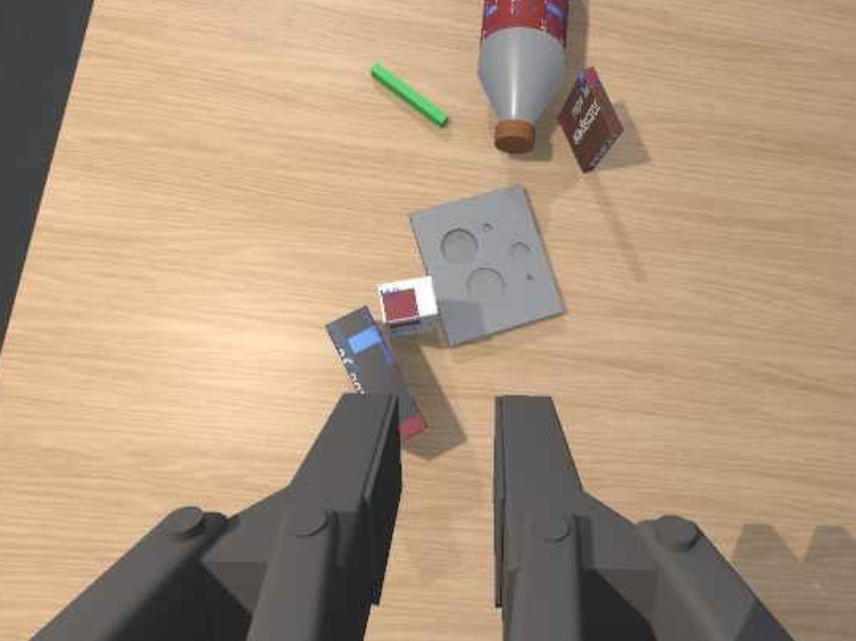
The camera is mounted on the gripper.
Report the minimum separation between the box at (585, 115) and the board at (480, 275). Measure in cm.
5.4

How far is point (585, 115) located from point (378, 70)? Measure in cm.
16.6

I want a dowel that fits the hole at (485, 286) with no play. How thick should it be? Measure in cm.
2.8

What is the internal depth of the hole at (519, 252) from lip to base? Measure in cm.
0.4

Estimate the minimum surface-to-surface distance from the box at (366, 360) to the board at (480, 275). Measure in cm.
4.1

